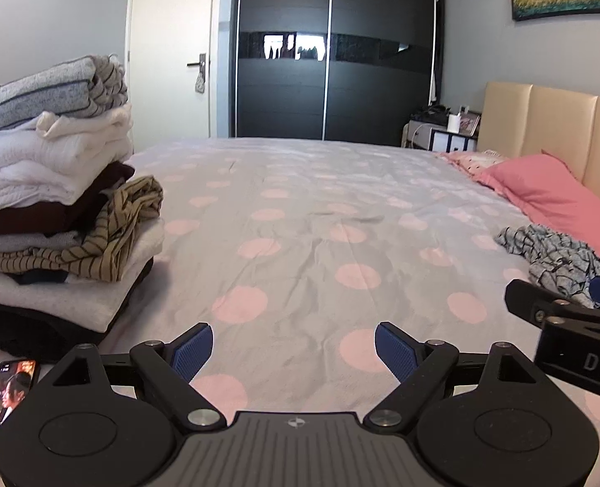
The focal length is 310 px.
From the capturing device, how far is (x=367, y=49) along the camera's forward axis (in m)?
2.155

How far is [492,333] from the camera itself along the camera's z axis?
0.357 meters

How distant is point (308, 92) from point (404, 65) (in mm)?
857

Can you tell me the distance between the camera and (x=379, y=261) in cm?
51.7

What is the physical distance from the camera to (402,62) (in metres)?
2.192

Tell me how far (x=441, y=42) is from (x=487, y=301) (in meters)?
2.657

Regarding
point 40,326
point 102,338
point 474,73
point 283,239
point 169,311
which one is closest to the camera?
point 40,326

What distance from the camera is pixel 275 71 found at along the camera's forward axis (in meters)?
2.264

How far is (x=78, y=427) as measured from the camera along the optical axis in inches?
1.76

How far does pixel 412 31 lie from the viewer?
80.84 inches

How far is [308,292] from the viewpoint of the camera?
0.429 metres

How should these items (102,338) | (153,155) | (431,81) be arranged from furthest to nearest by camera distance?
(431,81) → (153,155) → (102,338)

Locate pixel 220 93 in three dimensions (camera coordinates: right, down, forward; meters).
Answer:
(-0.648, -1.239, 2.289)

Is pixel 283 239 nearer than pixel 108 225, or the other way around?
pixel 108 225

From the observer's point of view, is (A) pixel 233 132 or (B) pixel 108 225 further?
(A) pixel 233 132

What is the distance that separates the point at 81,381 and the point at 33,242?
10.24 inches

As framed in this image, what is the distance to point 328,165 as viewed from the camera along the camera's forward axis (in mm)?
1112

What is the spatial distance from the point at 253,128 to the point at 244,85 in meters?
0.382

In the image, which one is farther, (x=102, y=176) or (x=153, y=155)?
(x=153, y=155)

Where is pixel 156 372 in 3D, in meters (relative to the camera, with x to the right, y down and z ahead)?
(-0.040, 0.036, 0.074)

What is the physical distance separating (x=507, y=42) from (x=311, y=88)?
1576 mm

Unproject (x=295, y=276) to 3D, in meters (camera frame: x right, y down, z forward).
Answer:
(-0.007, 0.049, 0.463)

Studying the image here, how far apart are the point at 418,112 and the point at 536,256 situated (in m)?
2.175
